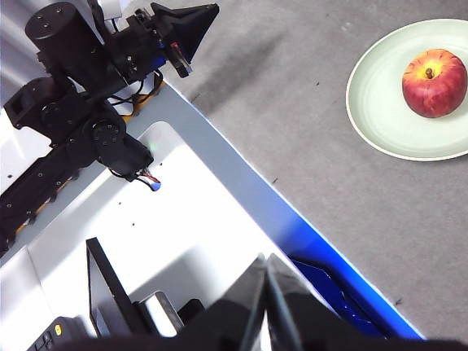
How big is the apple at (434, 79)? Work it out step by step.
Physical size ≈ 7.5 cm
Endpoints: (434, 49), (434, 117)
Apparent size = 117 − 49 = 68 px
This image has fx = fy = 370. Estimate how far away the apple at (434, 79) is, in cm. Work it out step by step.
Distance = focal length × physical size ÷ apparent size = 370 × 7.5 ÷ 68 = 40.8 cm
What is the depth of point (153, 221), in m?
0.557
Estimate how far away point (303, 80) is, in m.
0.549
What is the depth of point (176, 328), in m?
0.363
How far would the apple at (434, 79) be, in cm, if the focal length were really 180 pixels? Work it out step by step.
Distance = focal length × physical size ÷ apparent size = 180 × 7.5 ÷ 68 = 19.9 cm
